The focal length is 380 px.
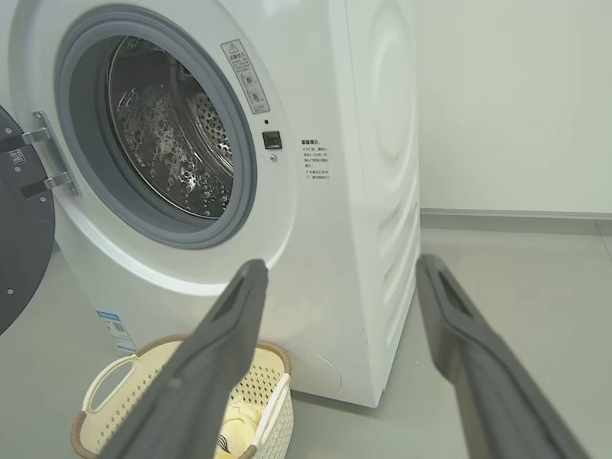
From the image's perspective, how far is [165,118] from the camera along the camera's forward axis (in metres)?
0.58

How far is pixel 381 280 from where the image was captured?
558 mm

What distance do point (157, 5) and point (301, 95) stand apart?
197mm

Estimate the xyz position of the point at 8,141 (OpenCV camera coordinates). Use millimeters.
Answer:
(-421, -126, 563)

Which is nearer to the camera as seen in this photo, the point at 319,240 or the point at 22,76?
the point at 319,240

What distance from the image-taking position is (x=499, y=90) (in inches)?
34.06

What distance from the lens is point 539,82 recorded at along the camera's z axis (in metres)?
0.82

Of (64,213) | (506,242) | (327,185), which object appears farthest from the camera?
(506,242)

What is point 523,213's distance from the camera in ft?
3.24

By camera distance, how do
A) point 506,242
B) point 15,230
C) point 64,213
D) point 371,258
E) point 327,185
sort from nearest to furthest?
point 327,185
point 371,258
point 15,230
point 64,213
point 506,242

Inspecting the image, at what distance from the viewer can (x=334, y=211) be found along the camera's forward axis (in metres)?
0.45

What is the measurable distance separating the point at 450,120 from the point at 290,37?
699mm

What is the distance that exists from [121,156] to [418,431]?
2.062ft

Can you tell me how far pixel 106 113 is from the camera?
57.4cm

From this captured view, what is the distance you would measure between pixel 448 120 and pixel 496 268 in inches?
15.64

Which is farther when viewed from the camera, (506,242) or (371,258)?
(506,242)

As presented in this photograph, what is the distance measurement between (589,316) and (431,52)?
27.03 inches

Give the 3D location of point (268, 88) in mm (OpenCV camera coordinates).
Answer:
(-40, -155, 418)

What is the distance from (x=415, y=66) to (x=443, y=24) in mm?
312

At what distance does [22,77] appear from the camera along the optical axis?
0.57 meters

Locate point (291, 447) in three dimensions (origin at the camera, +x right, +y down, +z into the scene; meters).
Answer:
(-0.022, 0.344, 0.609)

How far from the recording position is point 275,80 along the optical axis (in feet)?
1.30
